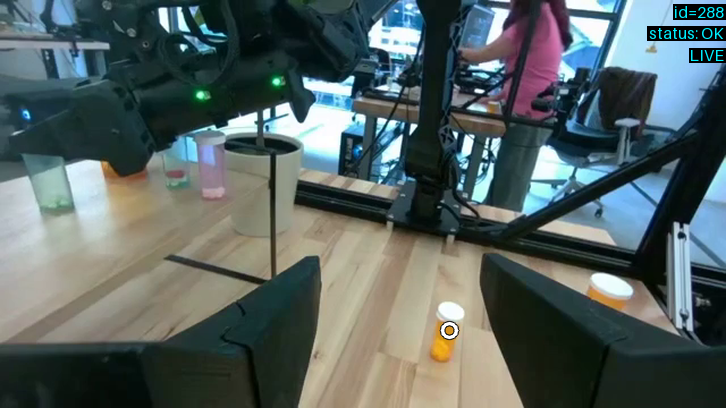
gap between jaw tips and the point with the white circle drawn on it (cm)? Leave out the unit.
29.4
